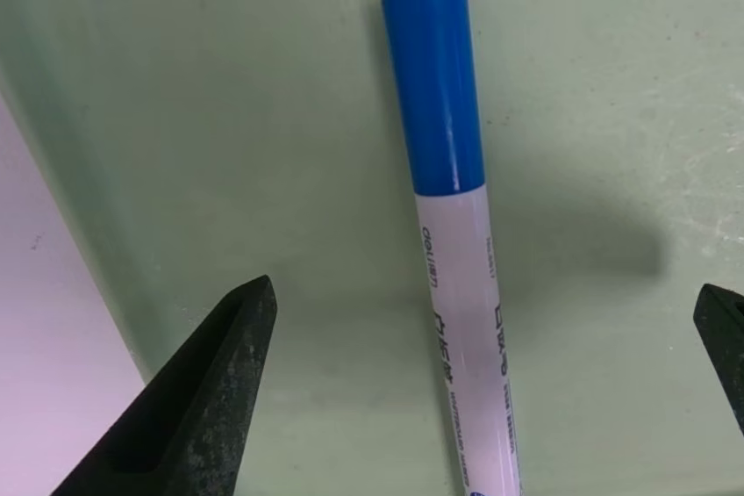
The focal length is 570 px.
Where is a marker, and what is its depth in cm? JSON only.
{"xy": [466, 352], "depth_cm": 13.3}
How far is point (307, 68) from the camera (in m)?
0.120
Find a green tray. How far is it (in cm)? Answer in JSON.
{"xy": [582, 420], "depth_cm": 15.9}
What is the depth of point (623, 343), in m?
0.148
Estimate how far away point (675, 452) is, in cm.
16.5
